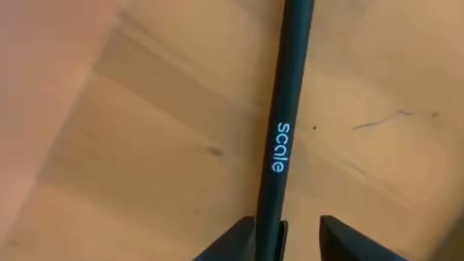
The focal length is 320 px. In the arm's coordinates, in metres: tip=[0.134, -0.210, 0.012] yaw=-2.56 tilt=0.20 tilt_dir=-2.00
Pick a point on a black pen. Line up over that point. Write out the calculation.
Black pen: pixel (280, 145)
Going straight down, the gripper lands at: (280, 212)
Gap right in the picture ≈ 0.000 m
Gap up in the picture ≈ 0.027 m
Picture right, in the arm's axes = (cos(yaw), sin(yaw)) = (cos(-2.56), sin(-2.56)) = (-0.836, -0.549)
Picture up, in the arm's axes = (-sin(yaw), cos(yaw)) = (0.549, -0.836)
Move = gap right * picture right + gap up * picture up = 0.000 * (-0.836, -0.549) + 0.027 * (0.549, -0.836) = (0.015, -0.023) m
Goal = tip + move = (0.134, -0.210) + (0.015, -0.023) = (0.149, -0.233) m
Length of the move = sqrt(0.015^2 + (-0.023)^2) = 0.027 m
Lined up already (within 0.02 m)? 0.027 >= 0.02, so no
